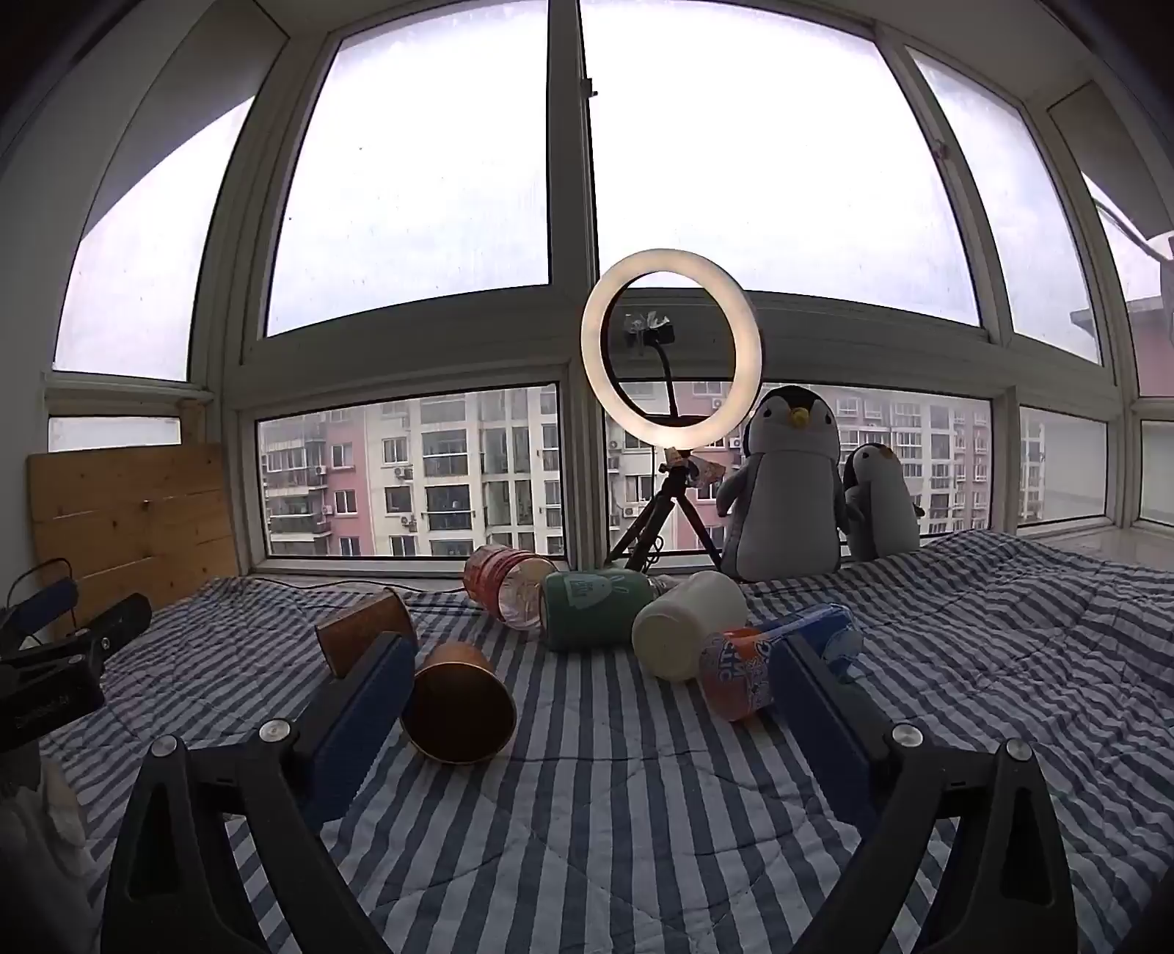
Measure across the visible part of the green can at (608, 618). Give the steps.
Physical span ≈ 7.6 cm
Edge pixels: (605, 569), (610, 646)
Span in the image = √((610 - 605)² + (646 - 569)²) = 77 px
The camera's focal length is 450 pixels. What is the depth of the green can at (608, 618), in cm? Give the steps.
Depth = focal length · physical span / span in the image = 450 · 7.6 / 77 = 44.4 cm
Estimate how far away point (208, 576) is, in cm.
61.8
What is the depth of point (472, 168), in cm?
63.6
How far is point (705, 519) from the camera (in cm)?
66.8
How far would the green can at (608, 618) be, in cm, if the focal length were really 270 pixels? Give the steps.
Depth = focal length · physical span / span in the image = 270 · 7.6 / 77 = 26.6 cm
